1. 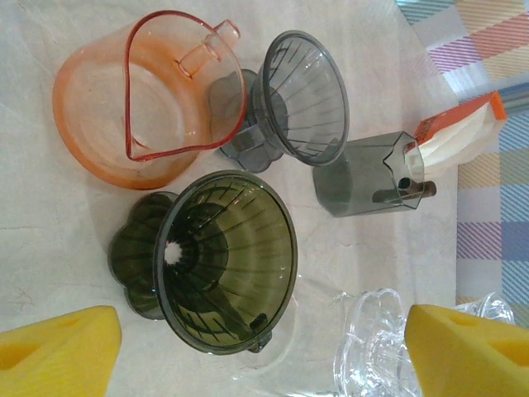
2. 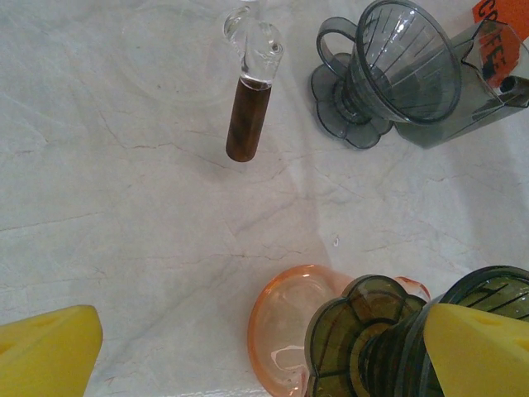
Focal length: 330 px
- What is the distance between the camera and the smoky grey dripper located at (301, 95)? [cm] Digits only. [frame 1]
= 29.7
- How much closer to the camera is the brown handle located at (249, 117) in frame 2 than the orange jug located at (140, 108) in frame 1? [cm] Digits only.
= 4.1
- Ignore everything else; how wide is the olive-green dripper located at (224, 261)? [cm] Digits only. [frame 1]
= 12.6
